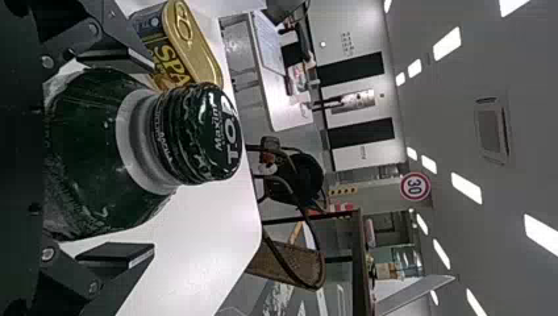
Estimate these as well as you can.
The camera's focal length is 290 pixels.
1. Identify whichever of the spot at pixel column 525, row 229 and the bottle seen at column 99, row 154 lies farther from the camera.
The spot at pixel column 525, row 229.
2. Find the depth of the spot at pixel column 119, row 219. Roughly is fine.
0.1 m.
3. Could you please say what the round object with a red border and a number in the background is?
A speed limit style sign
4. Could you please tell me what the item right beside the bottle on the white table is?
A yellow and dark blue can
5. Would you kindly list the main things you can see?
Bottle, can, tables, chair, round sign, ceiling lights
